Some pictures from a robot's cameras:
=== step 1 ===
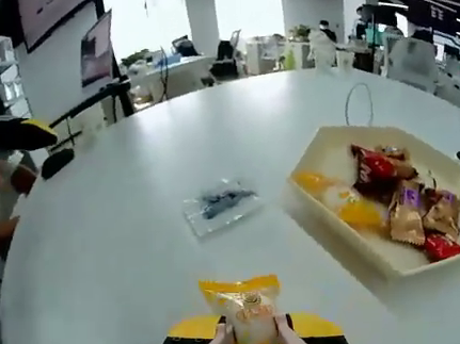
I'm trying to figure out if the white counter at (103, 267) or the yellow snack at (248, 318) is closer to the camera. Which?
yellow snack

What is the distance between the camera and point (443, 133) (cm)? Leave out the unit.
29.1

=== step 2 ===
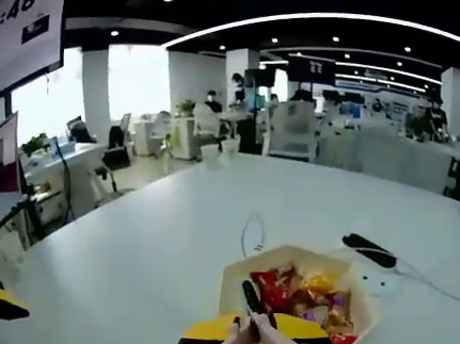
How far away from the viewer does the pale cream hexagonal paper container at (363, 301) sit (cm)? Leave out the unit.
21.8

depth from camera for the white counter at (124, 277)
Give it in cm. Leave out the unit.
32.6

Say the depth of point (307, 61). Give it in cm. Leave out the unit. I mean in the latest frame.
244.5

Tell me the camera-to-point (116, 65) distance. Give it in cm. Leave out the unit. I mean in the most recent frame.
423.5

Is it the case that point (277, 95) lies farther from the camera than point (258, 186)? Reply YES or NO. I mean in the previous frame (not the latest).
YES

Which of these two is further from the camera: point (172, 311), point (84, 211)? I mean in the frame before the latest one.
point (84, 211)

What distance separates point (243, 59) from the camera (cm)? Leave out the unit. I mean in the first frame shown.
453.9

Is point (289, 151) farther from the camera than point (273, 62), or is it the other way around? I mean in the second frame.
point (273, 62)

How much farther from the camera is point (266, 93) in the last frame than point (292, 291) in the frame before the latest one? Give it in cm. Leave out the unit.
369.5

